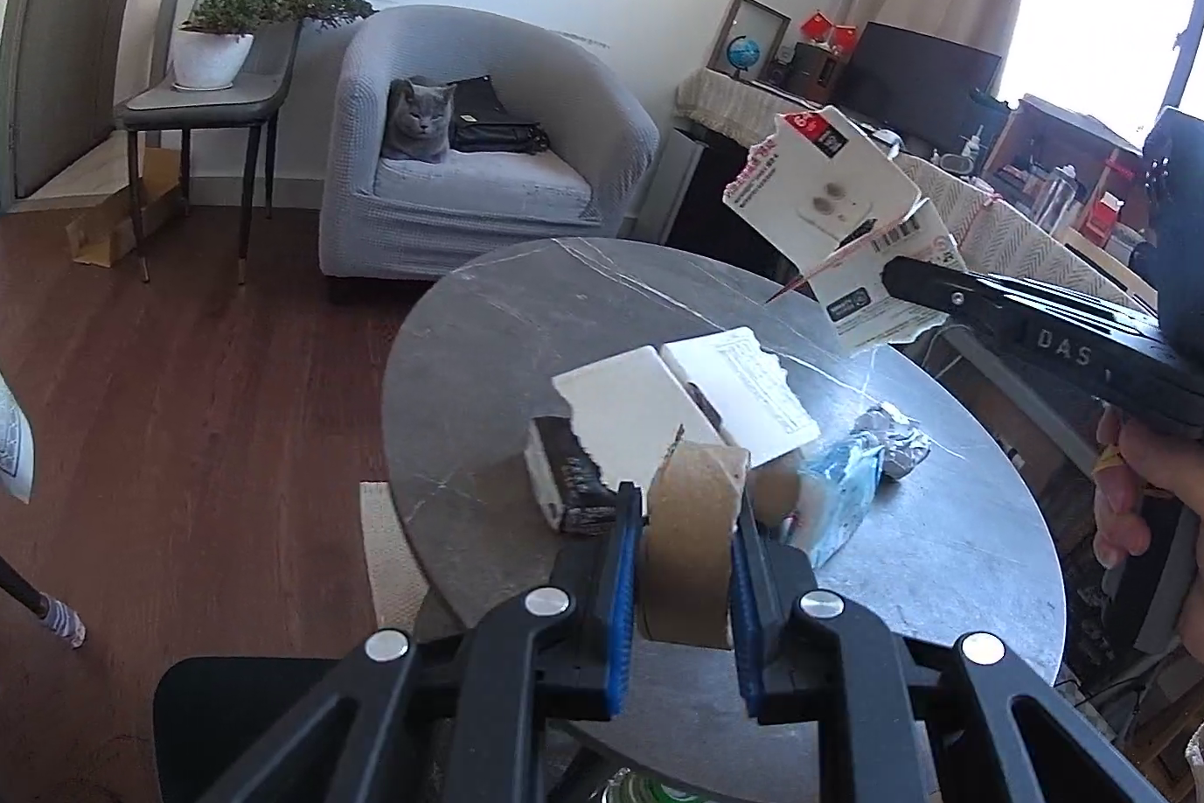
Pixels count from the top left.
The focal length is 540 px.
Prompt: Identify the one closer to the camera: the brown cardboard tape roll or the crumpled foil ball.
Response: The brown cardboard tape roll is nearer.

Prompt: What's farther from the viewpoint: the round grey marble table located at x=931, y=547 or the card?
Response: The more distant is the round grey marble table.

Prompt: the brown cardboard tape roll broader than 0.04 m
Response: no

Prompt: farther from camera: the bottle or the dark-printed box?
Response: The bottle is deeper.

Prompt: Depth to the blue plastic wrapper, please. I need it in metres. Roughly is fine.
Response: The camera is 0.21 m from the blue plastic wrapper.

Prompt: How far is the round grey marble table located from the dark-printed box located at x=568, y=485 (metres)? Roughly is fine.
Response: About 0.22 m apart.

